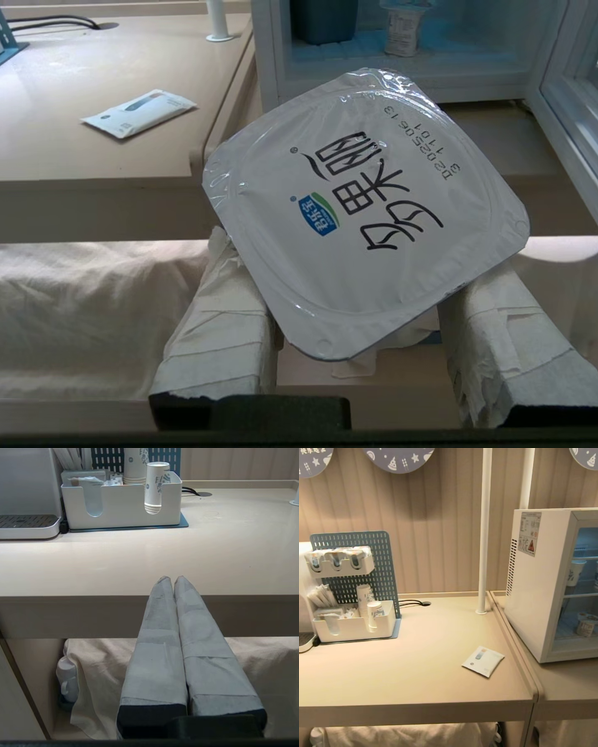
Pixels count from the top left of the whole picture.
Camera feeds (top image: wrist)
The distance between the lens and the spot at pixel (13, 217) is 48.7 cm.
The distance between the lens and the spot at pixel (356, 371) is 77.6 cm.
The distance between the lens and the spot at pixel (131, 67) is 70.7 cm.
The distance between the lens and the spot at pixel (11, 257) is 81.1 cm.
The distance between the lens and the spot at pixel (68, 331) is 78.7 cm.
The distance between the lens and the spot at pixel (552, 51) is 44.4 cm.
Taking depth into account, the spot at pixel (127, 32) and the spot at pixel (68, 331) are 62.2 cm apart.
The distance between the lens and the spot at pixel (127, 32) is 87.3 cm.
